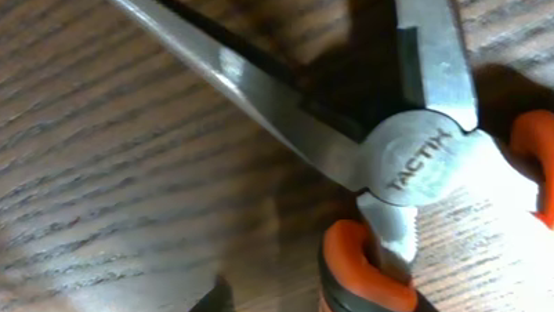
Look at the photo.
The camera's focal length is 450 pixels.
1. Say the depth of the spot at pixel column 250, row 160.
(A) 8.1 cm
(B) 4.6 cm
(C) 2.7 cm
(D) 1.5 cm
(A)
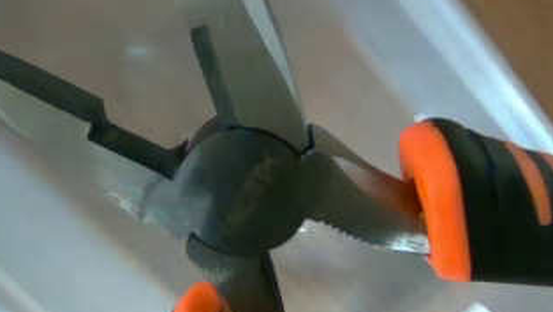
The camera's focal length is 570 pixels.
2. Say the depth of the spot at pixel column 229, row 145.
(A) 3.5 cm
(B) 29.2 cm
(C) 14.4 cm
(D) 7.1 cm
(D)
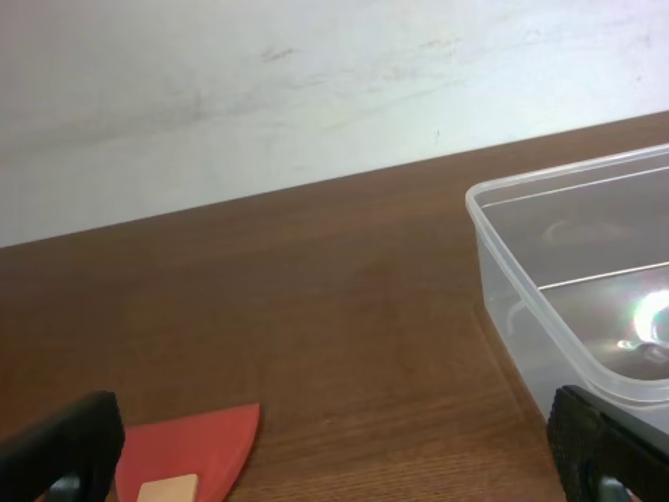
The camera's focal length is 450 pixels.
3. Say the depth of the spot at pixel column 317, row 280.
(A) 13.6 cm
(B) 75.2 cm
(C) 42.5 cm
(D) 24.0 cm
(C)
